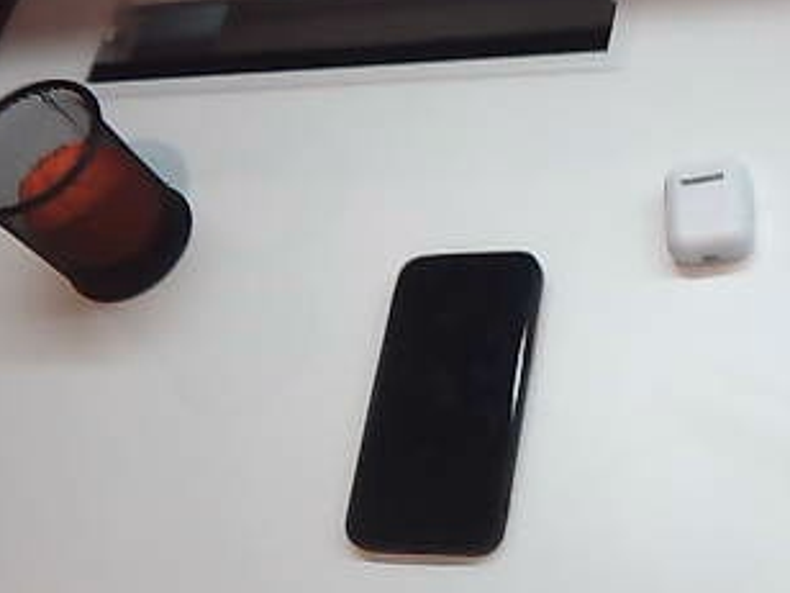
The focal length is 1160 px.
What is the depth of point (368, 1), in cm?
75.3
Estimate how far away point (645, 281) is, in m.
0.594
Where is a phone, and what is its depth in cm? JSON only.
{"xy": [450, 401], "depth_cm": 58.1}
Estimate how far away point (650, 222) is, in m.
0.610
